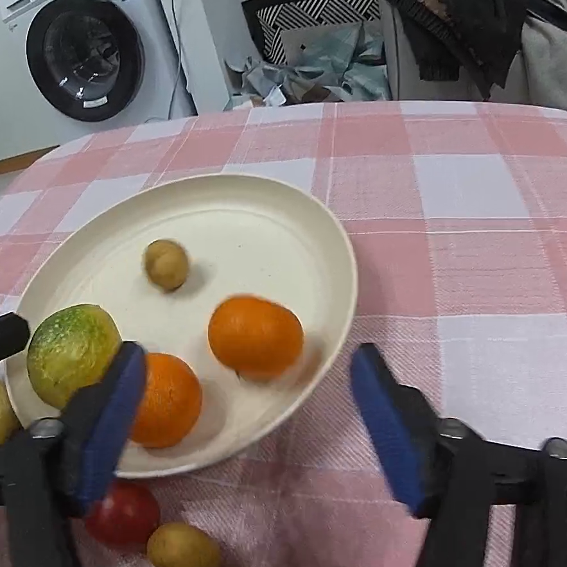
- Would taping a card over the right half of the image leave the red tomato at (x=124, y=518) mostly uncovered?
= yes
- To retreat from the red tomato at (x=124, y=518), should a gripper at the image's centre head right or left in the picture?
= right
